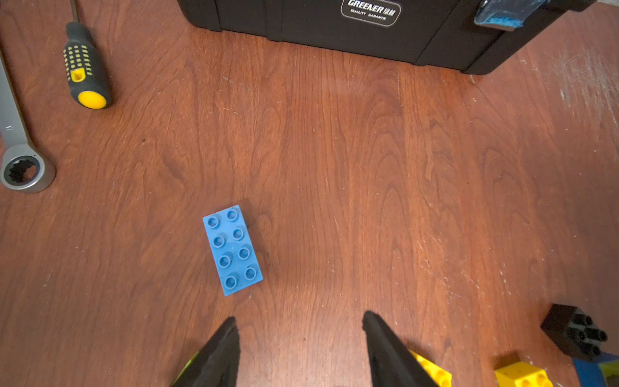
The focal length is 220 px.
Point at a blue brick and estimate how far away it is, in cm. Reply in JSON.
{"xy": [237, 266], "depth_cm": 17.4}
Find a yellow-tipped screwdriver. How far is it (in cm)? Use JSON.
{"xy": [89, 86], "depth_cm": 18.8}
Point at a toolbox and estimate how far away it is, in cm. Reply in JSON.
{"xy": [465, 35], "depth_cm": 22.7}
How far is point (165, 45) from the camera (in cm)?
23.6
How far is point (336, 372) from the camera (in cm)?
18.1
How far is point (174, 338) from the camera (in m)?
0.173
